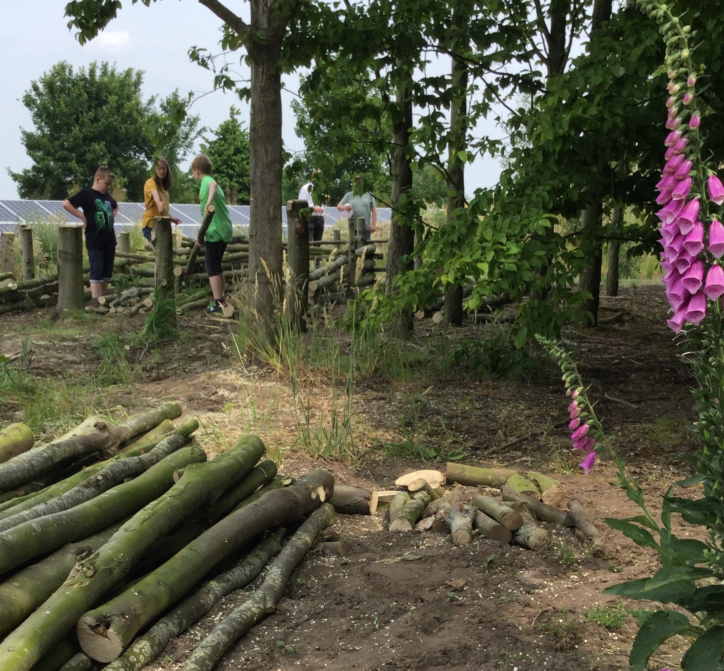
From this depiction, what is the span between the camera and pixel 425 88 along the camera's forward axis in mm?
8267

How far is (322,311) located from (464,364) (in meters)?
2.45

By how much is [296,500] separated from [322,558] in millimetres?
363

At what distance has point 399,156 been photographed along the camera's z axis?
29.1 ft

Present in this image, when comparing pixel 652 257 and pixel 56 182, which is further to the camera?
pixel 56 182

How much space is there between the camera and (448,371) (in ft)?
26.3

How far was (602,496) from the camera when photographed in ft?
16.6

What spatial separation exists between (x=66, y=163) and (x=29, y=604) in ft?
114

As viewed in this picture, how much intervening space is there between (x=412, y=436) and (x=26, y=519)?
3.04m

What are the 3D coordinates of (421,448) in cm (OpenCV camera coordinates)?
(41, 77, 588)

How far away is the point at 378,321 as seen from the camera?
7.45 meters

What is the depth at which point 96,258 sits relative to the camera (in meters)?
11.6

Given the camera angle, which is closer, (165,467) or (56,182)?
(165,467)

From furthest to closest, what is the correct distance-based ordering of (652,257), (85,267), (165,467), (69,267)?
(652,257)
(85,267)
(69,267)
(165,467)

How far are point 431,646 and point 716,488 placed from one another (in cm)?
144

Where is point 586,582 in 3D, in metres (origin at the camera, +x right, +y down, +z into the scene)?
(1.00, 1.10, 3.89)

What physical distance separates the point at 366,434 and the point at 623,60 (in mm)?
3226

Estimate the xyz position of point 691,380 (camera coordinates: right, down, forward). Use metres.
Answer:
(3.00, 0.40, 7.91)

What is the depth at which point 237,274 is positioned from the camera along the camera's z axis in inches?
541

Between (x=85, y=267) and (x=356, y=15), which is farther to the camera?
(x=85, y=267)

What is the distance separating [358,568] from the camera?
4191 mm

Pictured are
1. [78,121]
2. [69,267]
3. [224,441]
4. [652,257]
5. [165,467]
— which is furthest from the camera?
[78,121]

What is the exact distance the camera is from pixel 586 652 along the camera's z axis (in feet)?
10.6
